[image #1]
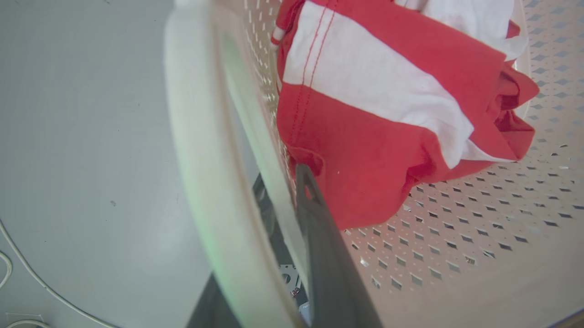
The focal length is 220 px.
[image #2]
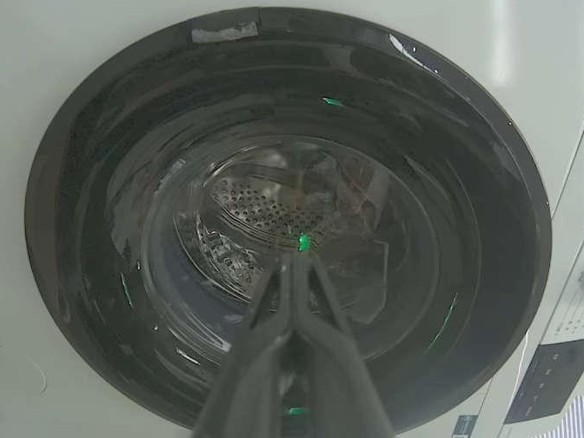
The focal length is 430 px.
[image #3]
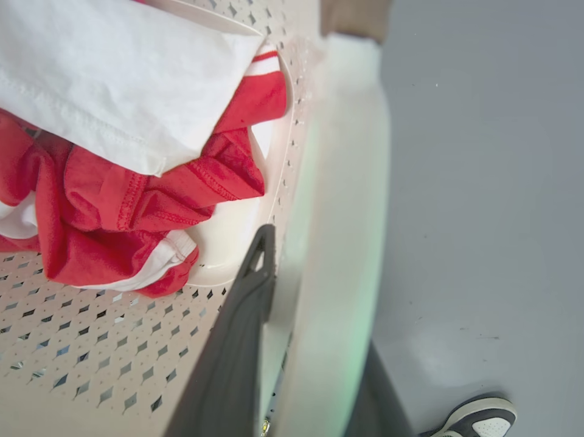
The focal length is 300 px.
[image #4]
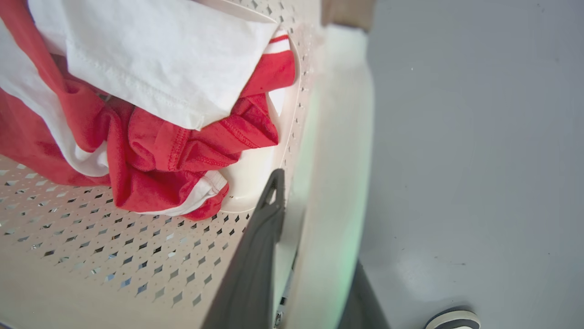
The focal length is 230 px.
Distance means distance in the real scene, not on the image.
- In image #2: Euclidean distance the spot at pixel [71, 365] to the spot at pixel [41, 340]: 4.7 cm.
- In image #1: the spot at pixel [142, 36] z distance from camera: 39.1 cm.
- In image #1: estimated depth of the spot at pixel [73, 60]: 38.4 cm.
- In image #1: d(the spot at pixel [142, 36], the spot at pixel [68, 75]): 15.6 cm.
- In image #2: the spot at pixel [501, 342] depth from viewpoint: 40.5 cm.
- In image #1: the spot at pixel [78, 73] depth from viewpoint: 39.1 cm.
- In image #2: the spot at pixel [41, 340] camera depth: 51.9 cm.
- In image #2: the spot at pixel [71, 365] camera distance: 53.1 cm.
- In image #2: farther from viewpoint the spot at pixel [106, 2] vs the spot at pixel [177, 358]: The spot at pixel [177, 358].
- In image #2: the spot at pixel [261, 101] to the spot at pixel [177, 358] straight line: 30.2 cm.
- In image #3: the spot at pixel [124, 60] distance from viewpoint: 14.6 cm.
